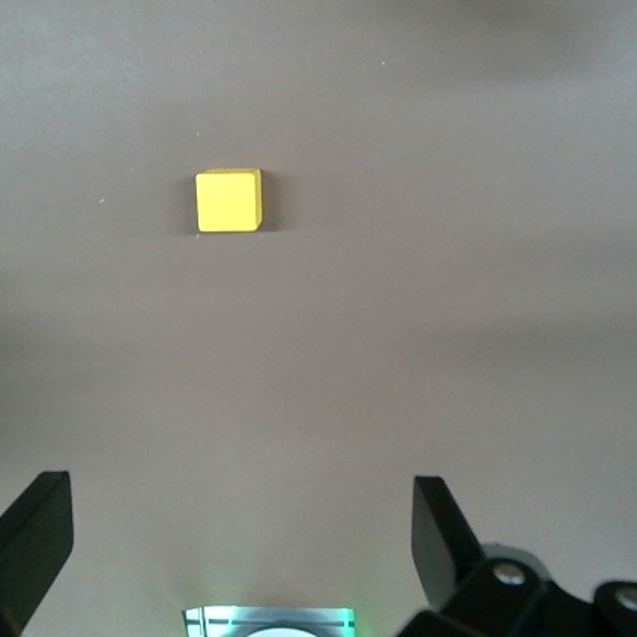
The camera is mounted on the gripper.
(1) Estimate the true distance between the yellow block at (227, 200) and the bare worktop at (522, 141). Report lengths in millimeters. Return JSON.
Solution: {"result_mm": 262}
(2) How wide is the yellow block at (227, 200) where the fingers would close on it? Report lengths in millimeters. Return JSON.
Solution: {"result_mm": 57}
